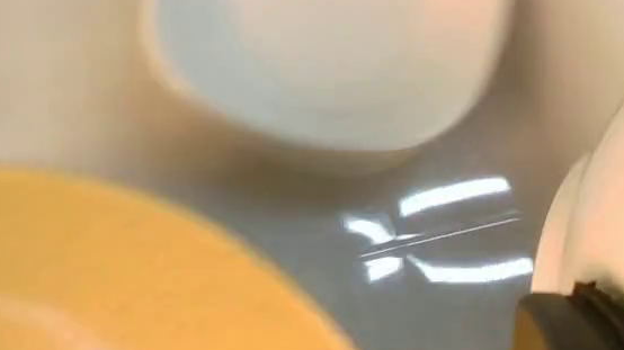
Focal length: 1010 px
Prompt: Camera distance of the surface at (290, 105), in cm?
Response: about 36.8 centimeters

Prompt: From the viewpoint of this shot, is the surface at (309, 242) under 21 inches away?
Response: yes

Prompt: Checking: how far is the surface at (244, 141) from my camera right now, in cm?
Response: about 38.6 centimeters

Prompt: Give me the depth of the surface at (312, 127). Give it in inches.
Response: about 14.4 inches

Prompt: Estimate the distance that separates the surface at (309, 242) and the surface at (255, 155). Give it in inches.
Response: about 1.6 inches

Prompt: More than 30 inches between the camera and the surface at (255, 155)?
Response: no

